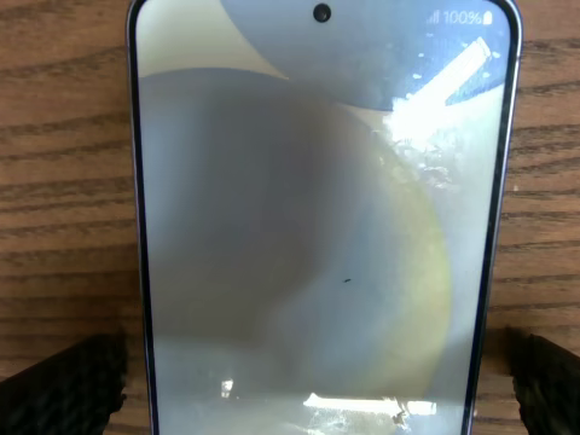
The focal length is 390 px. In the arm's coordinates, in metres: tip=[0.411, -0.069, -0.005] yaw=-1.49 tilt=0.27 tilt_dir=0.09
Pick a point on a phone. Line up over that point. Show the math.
Phone: at (323, 109)
Spot straight below the gripper: (305, 357)
Error right in the image ≈ 0.004 m
Error up in the image ≈ 0.058 m
Image right, in the arm's axes = (cos(yaw), sin(yaw)) = (cos(-1.49), sin(-1.49)) = (0.081, -0.997)
Image up, in the arm's axes = (-sin(yaw), cos(yaw)) = (0.997, 0.081)
Move = error right × image right + error up × image up = 0.004 × (0.081, -0.997) + 0.058 × (0.997, 0.081) = (0.058, 0.001) m
New position = tip + move = (0.411, -0.069) + (0.058, 0.001) = (0.469, -0.068) m
Length of the move = √(0.058² + 0.001²) = 0.058 m
Lined up before the move (within 0.02 m)? 0.058 ≥ 0.02, so no
